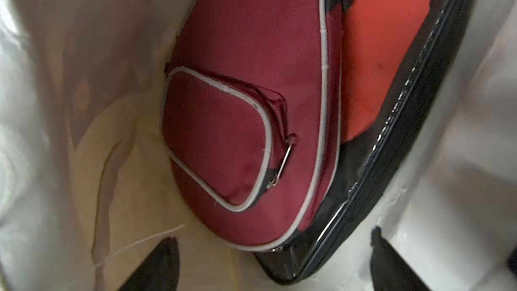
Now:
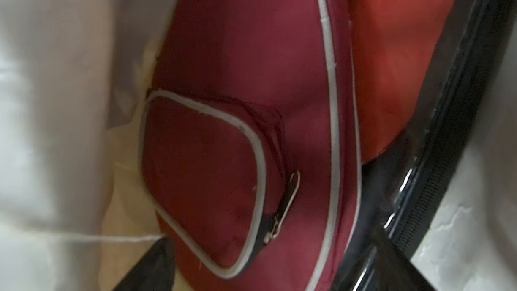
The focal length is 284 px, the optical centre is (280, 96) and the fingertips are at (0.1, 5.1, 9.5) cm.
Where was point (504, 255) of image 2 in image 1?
[421, 212]
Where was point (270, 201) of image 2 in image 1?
[273, 160]
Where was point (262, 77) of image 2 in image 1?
[269, 67]
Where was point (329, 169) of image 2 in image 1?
[317, 141]
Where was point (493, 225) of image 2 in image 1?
[419, 198]
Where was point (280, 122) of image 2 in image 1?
[283, 103]
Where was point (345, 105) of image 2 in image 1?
[333, 96]
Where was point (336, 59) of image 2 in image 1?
[329, 61]
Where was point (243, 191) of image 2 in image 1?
[252, 151]
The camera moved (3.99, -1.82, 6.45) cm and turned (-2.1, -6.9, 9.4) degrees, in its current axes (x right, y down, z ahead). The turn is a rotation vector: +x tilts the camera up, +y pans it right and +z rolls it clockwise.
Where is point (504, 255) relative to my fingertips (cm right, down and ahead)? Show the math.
Match in image 1: (421, 212)
Lens distortion: small
Without the rotation = (421, 212) rotated by (2.1, 6.9, -9.4) degrees = (482, 179)
Disparity in y = 179 - 255 = -76 px
Pixels from centre = 179 - 96 = 83 px
Depth = (focal length * move down - pixels from centre * move ahead) / disparity = (284 * (-1.82) - 83 * 6.45) / (-76) = (-516.88 - 535.35) / (-76) = -1052.23 / (-76) = 13.8 cm
Right of the camera ≈ 10.9 cm
Down from the camera ≈ 7.2 cm
From the fingertips = (right, down, depth) - fingertips = (10.9, 7.2, 13.8) - (0.1, 5.1, 9.5) = (10.8, 2.1, 4.3) cm
Between the fingers? no
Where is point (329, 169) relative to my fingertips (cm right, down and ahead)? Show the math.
Match in image 1: (317, 141)
Lens distortion: small
Without the rotation = (317, 141) rotated by (2.1, 6.9, -9.4) degrees = (358, 122)
Disparity in y = 122 - 169 = -47 px
Pixels from centre = 122 - 96 = 26 px
Depth = (focal length * move down - pixels from centre * move ahead) / disparity = (284 * (-1.82) - 26 * 6.45) / (-47) = (-516.88 - 167.7) / (-47) = -684.58 / (-47) = 14.6 cm
Right of the camera ≈ 2.5 cm
Down from the camera ≈ 3.5 cm
From the fingertips = (right, down, depth) - fingertips = (2.5, 3.5, 14.6) - (0.1, 5.1, 9.5) = (2.4, -1.6, 5.1) cm
Between the fingers? no
